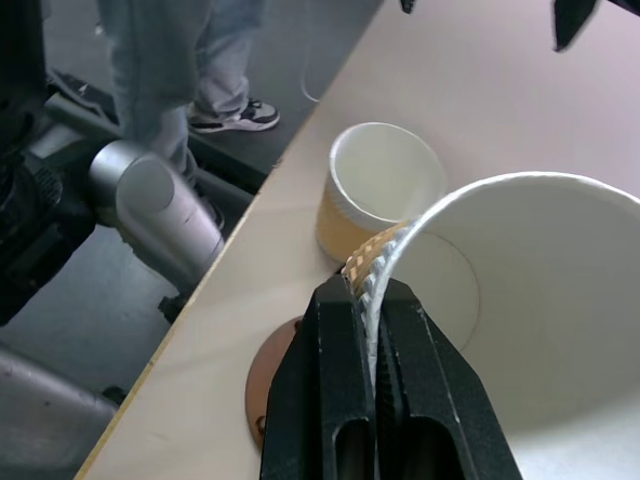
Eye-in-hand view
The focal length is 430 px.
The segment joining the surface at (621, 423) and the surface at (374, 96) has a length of 365 millimeters.
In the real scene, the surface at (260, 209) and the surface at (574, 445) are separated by 259 millimeters, point to point.
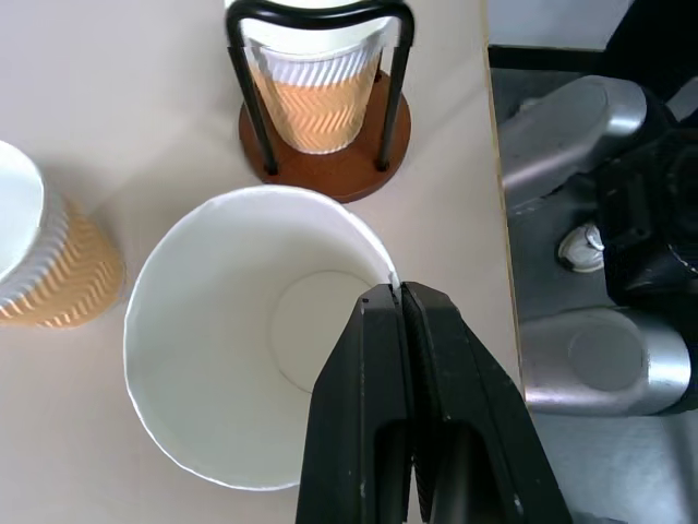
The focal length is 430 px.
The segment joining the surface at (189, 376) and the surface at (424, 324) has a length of 81 millimeters.
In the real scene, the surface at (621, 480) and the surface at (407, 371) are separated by 1093 millimeters, point to point.
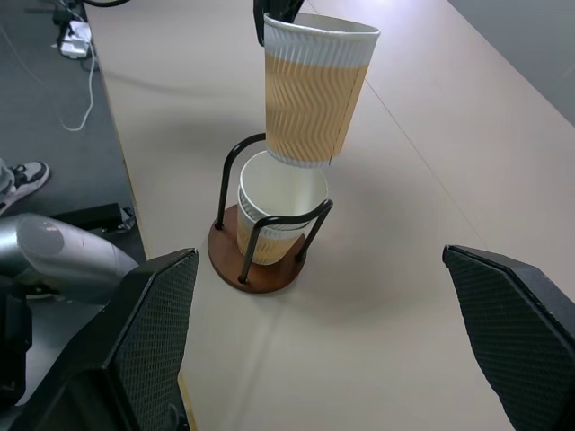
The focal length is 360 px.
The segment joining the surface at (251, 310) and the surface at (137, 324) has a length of 290 millimeters.
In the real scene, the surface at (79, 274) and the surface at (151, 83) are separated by 280 millimeters, point to point.
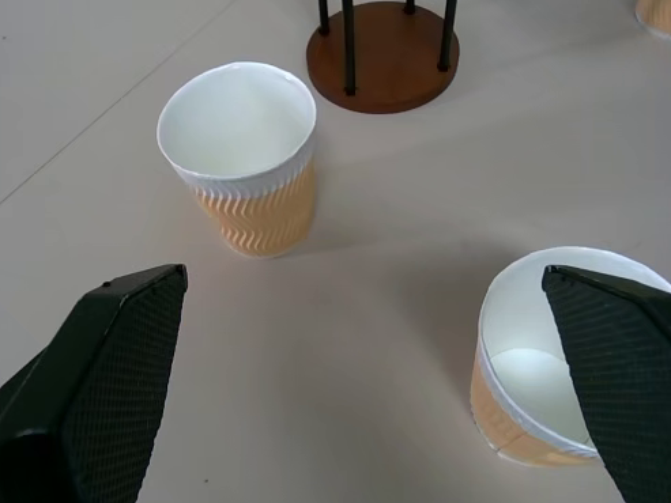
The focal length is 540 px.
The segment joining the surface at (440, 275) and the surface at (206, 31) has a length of 272 millimeters.
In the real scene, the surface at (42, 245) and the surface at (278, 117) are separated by 175 millimeters, point to point.
